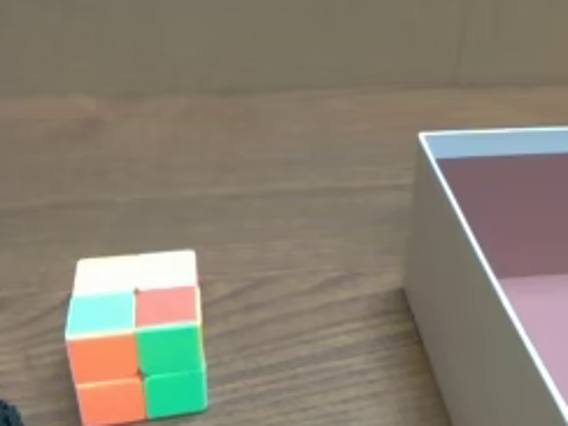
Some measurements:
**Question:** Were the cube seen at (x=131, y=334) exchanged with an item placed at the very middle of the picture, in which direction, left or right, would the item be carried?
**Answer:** Left.

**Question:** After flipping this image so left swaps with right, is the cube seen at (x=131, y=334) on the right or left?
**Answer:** Right.

